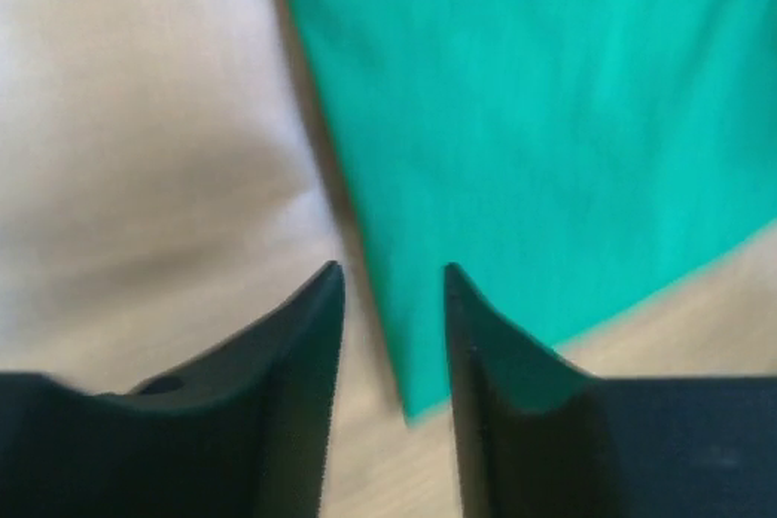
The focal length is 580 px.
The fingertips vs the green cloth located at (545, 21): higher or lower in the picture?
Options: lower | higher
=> lower
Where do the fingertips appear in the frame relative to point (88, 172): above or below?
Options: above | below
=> below
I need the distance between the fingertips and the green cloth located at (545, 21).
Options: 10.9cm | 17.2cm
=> 10.9cm
